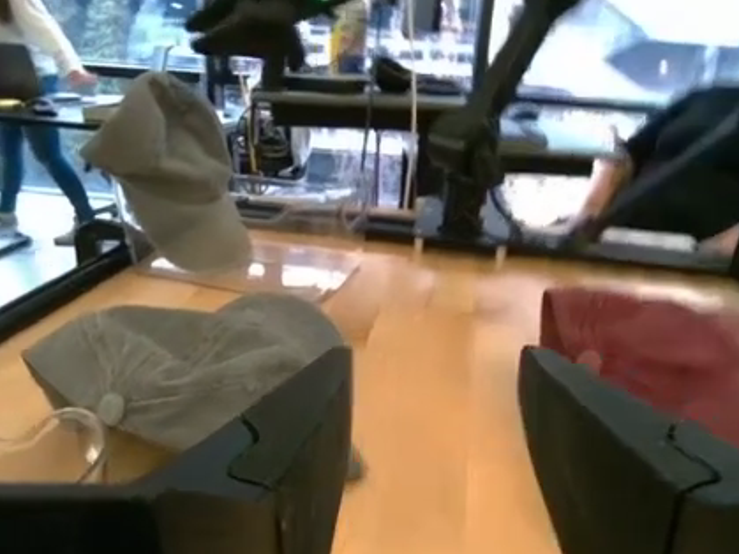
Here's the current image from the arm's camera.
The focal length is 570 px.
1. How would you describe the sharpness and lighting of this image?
The image is somewhat blurry, and the windows in the background are overexposed by bright daylight.
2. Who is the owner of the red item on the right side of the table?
The photo cannot show that.
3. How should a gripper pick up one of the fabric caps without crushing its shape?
Pinch it gently by the brim.
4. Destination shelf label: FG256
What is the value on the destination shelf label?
FG256
5. For this image, determine the depth of the hat at (x=177, y=170).
That's 22.5 inches.
